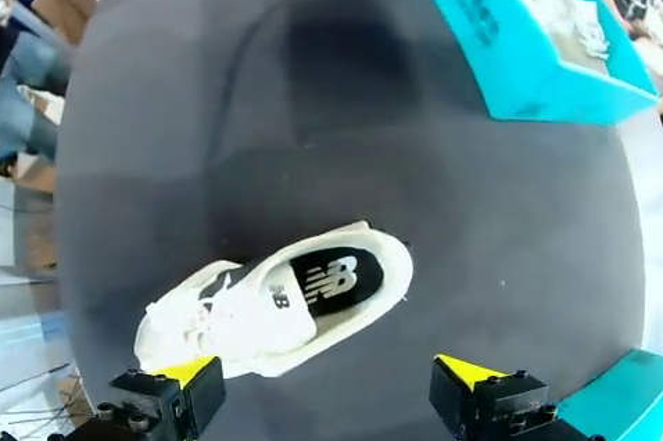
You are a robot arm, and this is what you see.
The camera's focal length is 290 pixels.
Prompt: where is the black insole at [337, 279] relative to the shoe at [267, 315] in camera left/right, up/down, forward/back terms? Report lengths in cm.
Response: 5.3 cm to the right, 2.2 cm up, 4.8 cm forward.

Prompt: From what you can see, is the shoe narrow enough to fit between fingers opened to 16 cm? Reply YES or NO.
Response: YES.

